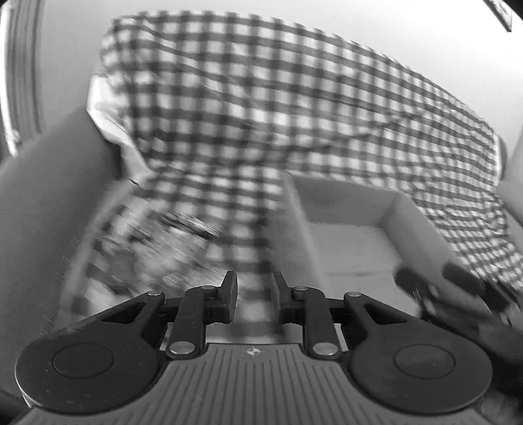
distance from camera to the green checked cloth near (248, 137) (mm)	581
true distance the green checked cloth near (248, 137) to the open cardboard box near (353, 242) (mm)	349
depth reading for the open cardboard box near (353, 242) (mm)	462
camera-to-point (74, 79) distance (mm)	572
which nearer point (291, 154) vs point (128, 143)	point (128, 143)
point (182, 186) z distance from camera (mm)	531
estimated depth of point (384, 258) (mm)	436
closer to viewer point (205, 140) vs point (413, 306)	point (413, 306)
